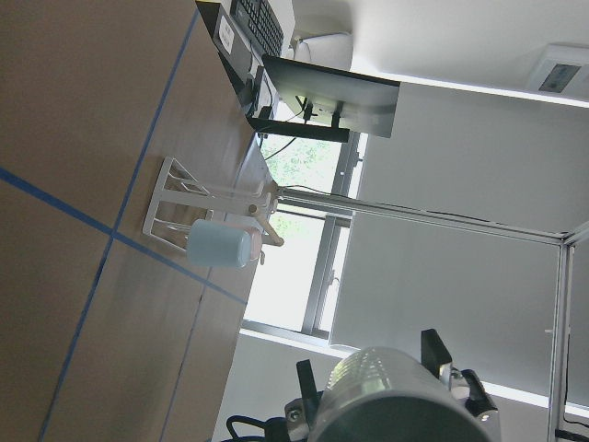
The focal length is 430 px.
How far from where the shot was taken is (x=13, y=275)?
1.458ft

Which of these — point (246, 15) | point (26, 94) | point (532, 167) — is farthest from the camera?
point (532, 167)

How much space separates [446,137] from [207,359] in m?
2.21

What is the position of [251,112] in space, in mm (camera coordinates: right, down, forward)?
(-128, -328, 1267)

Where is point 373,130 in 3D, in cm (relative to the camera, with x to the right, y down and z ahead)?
(23.5, -28.0, 128.5)

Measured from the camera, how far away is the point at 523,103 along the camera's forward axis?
2693 mm

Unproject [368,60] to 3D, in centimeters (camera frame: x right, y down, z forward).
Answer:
(45.6, -101.0, 265.0)

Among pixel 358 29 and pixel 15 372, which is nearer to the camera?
pixel 15 372

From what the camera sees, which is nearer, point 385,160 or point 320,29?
point 320,29

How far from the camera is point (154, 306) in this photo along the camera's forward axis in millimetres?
756

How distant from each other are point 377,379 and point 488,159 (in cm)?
270.2

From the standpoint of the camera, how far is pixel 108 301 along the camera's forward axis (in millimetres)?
619

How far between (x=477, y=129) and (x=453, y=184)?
1.289 feet

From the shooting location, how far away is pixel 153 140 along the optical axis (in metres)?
0.65

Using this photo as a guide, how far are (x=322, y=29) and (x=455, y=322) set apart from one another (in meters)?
1.84

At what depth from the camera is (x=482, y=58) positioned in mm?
2424

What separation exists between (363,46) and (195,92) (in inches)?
80.41

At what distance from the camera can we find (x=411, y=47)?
2.46 m

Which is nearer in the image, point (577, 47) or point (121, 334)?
point (121, 334)

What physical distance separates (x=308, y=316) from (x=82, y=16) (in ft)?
7.79

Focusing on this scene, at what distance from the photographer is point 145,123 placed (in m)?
0.63

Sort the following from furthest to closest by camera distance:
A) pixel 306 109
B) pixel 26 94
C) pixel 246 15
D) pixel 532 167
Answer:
pixel 532 167
pixel 306 109
pixel 246 15
pixel 26 94

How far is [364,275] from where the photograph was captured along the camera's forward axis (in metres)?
2.56
